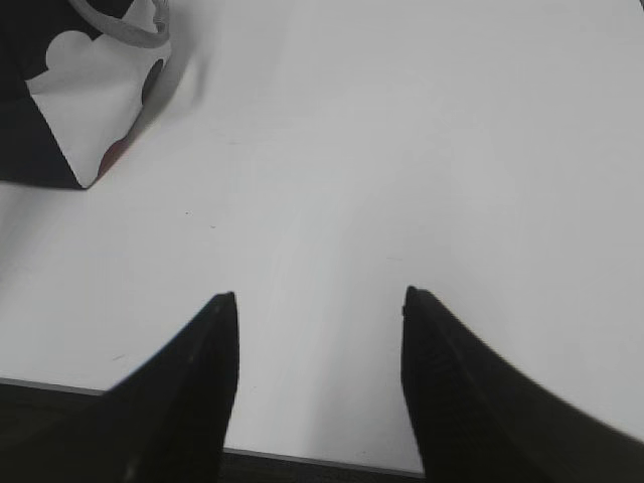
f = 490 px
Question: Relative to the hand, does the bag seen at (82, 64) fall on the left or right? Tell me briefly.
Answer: Should be left.

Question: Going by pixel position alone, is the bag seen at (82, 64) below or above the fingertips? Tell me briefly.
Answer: The bag seen at (82, 64) appears above the fingertips in the camera image.

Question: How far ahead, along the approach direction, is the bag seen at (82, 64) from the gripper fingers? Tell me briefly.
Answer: Close to 12.5in.

